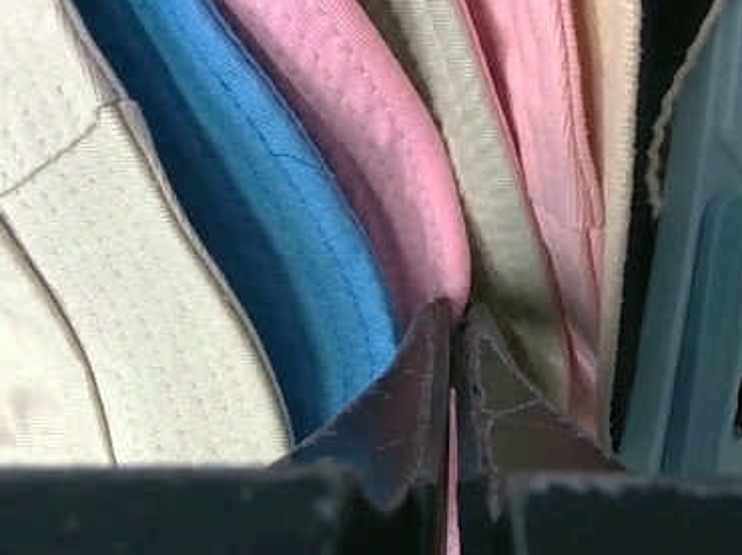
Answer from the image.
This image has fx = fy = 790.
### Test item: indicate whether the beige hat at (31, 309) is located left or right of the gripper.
Left

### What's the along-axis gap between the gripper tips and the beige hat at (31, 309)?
14 mm

